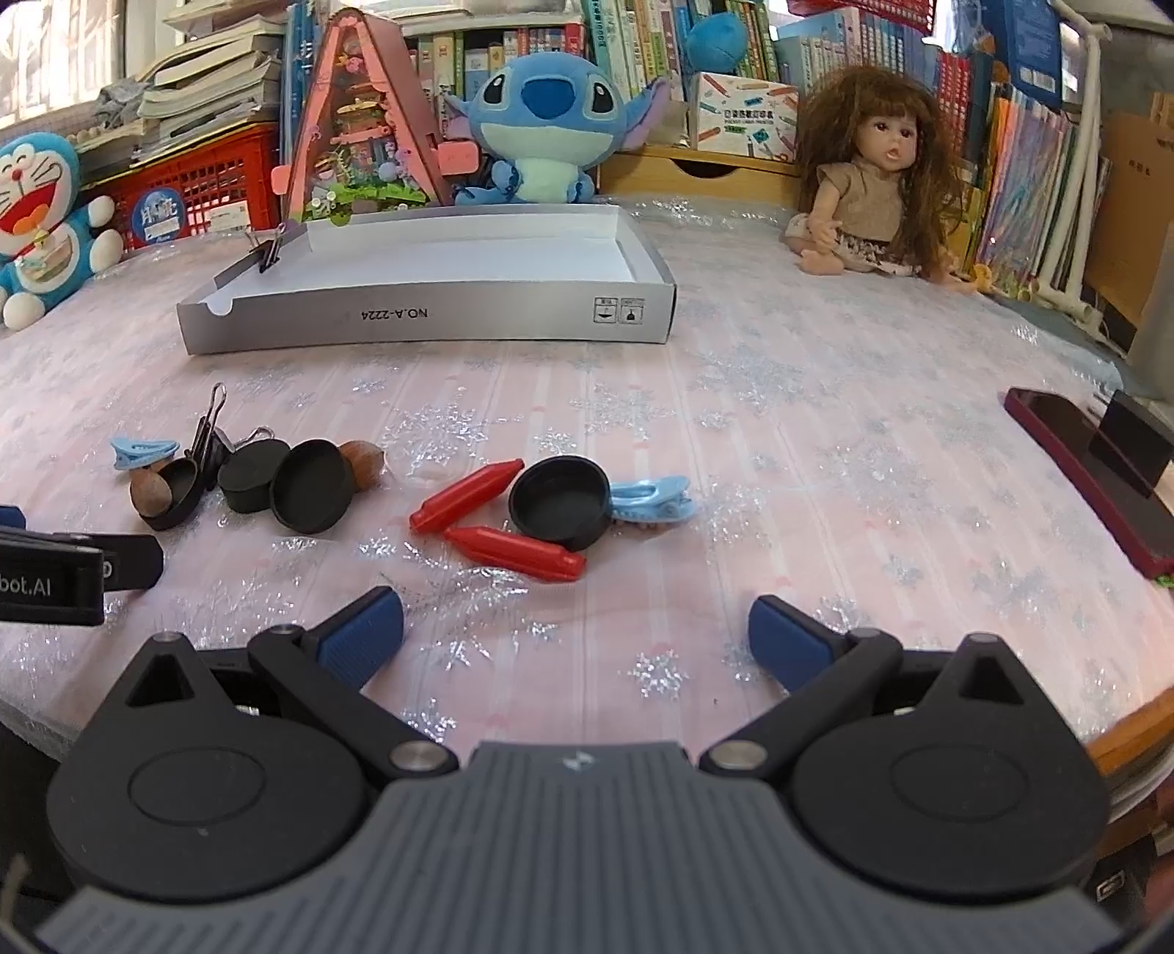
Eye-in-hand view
(1) If a caption for this image read 'the doll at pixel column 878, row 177 is on the left, the blue plush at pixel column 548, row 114 is on the right', would the caption contain an error?
Solution: yes
(2) If this photo were printed on thin paper and held up to a light, would the blue plush look to the right or left of the doll when seen from the front?
Solution: left
